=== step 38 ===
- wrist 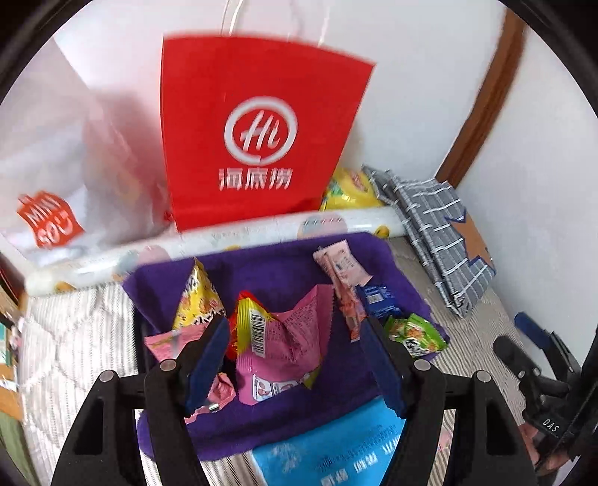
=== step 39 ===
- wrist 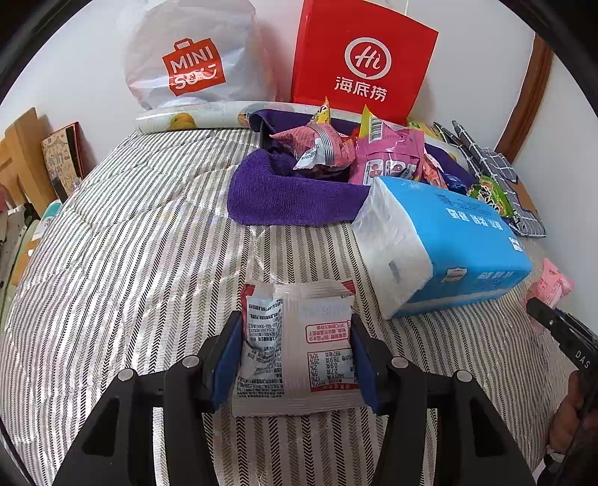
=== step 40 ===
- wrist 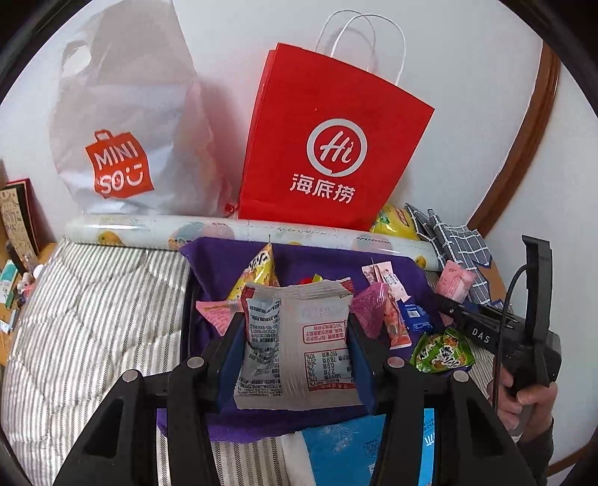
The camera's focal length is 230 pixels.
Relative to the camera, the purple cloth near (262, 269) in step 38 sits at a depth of 28.6 cm.
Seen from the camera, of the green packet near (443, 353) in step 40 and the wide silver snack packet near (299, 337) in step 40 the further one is the green packet.
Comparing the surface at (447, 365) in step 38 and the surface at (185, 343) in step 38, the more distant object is the surface at (447, 365) in step 38.
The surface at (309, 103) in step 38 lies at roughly 21.4 cm from the camera.
